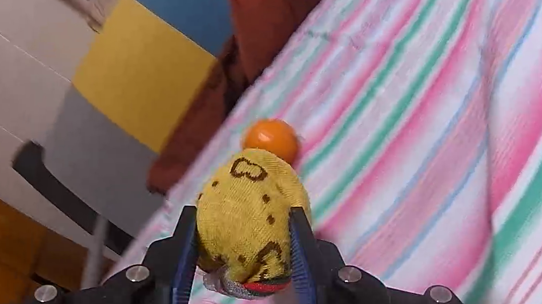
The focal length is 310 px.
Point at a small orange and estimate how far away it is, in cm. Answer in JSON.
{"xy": [272, 135], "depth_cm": 27.5}
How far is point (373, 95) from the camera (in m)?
0.246
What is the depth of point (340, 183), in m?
0.224
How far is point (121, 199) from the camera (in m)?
1.082
